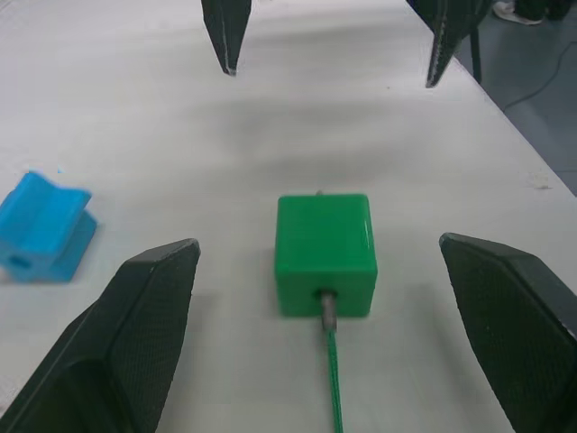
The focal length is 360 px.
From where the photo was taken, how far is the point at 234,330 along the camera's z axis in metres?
0.11

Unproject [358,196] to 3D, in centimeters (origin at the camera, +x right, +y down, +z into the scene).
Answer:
(2.2, -0.6, 11.0)

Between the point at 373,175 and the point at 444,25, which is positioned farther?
the point at 373,175

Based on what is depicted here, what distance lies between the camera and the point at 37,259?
4.67 inches

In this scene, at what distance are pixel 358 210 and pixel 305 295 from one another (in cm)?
3.0

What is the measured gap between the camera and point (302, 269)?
0.313 feet

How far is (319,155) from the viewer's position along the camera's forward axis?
0.17 m

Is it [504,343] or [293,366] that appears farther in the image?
[293,366]

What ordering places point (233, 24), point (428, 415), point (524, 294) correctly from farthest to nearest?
point (233, 24) → point (428, 415) → point (524, 294)

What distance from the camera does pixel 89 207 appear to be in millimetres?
156

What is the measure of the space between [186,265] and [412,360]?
6.8cm

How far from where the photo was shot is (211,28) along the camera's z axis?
0.13 metres

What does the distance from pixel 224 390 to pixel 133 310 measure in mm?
50

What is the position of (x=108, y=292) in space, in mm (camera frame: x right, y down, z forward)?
(-33, 14, 65)

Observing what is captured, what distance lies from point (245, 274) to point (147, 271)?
0.06 meters

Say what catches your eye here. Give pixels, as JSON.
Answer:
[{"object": "green lace", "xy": [331, 360]}]

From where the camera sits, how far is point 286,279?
9.7 centimetres

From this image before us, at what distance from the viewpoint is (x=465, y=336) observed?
10.3 centimetres
